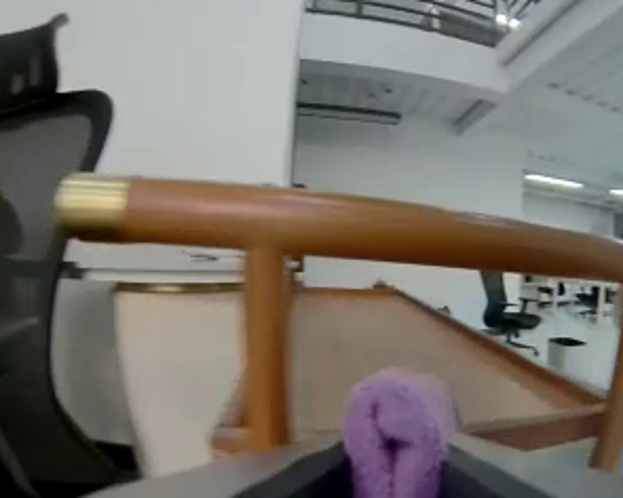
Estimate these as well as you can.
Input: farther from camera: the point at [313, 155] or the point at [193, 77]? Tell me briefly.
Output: Looks like the point at [313, 155].
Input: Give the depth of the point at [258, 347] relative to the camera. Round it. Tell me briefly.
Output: Roughly 13 centimeters.
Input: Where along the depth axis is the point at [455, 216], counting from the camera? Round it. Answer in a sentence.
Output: The point at [455, 216] sits about 12 centimeters away.
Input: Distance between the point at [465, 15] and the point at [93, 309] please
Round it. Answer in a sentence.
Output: That's roughly 366 centimeters.
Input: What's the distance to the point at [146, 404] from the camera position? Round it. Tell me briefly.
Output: Around 46 centimeters.
